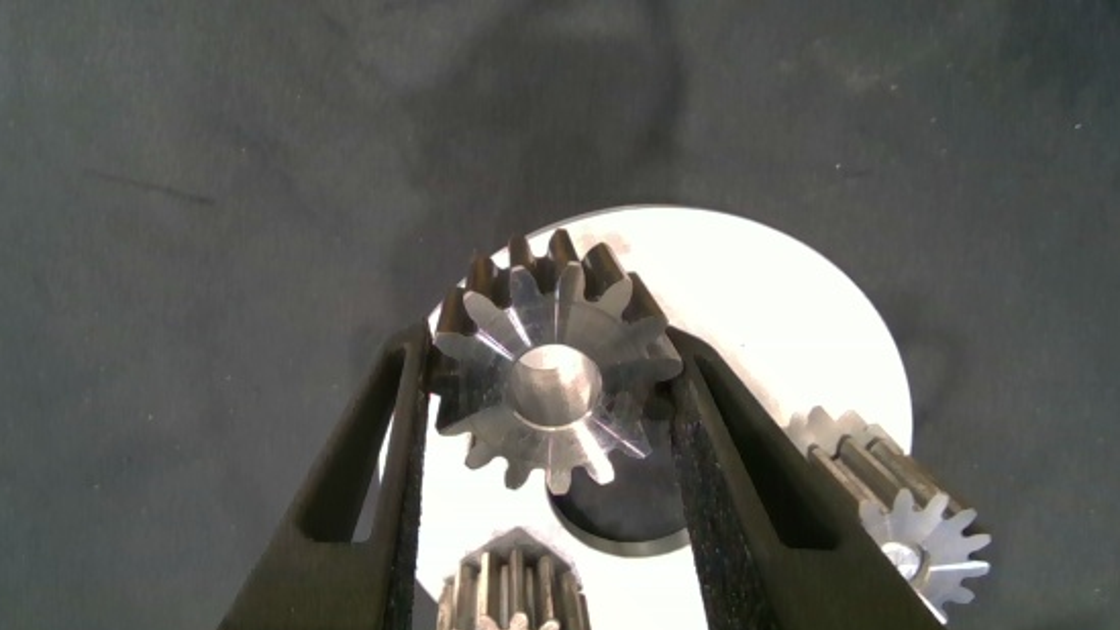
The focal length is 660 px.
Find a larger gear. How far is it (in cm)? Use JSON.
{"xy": [564, 357], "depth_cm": 10.6}
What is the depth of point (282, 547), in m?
0.075
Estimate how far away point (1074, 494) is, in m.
0.182
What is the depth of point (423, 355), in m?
0.110
